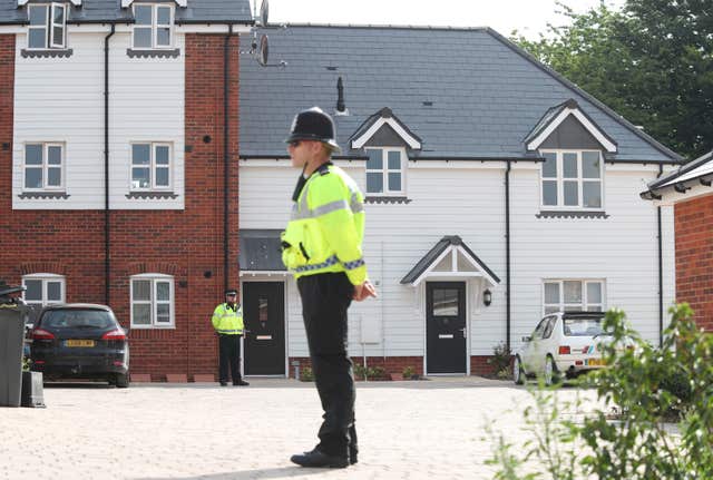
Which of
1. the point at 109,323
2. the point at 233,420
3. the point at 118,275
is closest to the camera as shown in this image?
the point at 233,420

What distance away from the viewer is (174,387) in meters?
25.6

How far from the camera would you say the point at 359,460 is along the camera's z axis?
9484mm

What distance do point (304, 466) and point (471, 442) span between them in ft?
8.82

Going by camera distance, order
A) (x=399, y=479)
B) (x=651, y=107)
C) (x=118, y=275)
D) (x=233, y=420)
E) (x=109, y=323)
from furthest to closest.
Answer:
(x=651, y=107) > (x=118, y=275) > (x=109, y=323) > (x=233, y=420) > (x=399, y=479)

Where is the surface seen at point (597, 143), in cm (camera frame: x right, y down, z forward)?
(576, -232, 3384)

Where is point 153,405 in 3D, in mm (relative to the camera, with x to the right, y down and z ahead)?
(-2543, 2076, 17719)

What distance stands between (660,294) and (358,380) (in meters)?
8.04

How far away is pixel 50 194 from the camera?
3161cm

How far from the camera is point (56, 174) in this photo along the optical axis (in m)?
31.8

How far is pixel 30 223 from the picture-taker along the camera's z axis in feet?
103

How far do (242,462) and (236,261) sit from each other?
22495 mm

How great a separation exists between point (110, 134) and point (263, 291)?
5.00 m

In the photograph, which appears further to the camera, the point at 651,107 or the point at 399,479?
the point at 651,107

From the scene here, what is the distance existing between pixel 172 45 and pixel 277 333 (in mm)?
7003

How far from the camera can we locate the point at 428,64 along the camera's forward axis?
119ft

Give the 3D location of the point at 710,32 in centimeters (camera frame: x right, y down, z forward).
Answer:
(1217, -713, 4875)

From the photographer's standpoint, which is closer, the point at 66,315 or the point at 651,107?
the point at 66,315

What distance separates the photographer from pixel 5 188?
31516mm

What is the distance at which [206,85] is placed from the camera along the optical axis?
3172 cm

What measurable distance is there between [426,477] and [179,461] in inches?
70.2

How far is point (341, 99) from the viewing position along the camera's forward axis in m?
34.3

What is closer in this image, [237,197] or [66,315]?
[66,315]
